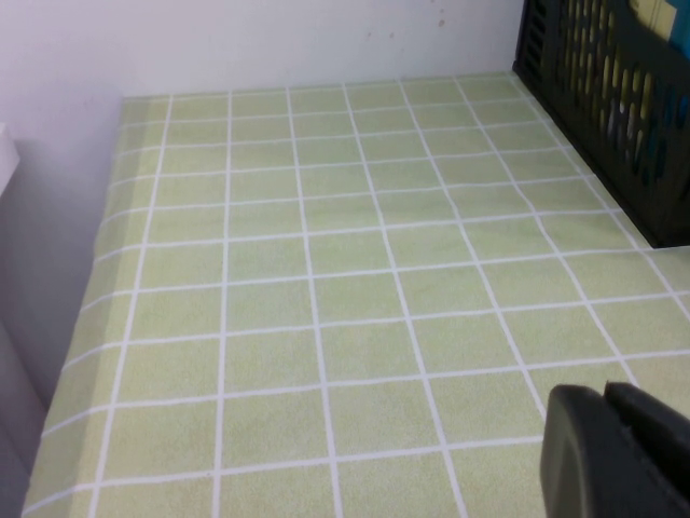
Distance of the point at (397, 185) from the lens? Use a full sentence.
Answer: The point at (397, 185) lies at roughly 44.6 centimeters from the camera.
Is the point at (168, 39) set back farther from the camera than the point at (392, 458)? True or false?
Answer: true
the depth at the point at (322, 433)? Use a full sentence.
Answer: From the viewpoint of this photo, the point at (322, 433) is 29.3 centimeters away.
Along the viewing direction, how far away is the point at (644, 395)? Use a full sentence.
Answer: Along the camera's viewing axis, the point at (644, 395) is 10.7 centimeters out.
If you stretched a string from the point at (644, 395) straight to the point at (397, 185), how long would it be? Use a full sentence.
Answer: The Euclidean distance from the point at (644, 395) to the point at (397, 185) measures 34.8 centimeters.
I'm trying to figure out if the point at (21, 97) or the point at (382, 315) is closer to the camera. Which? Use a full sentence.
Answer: Looking at the point at (21, 97) and the point at (382, 315), the camera sits closer to the point at (382, 315).
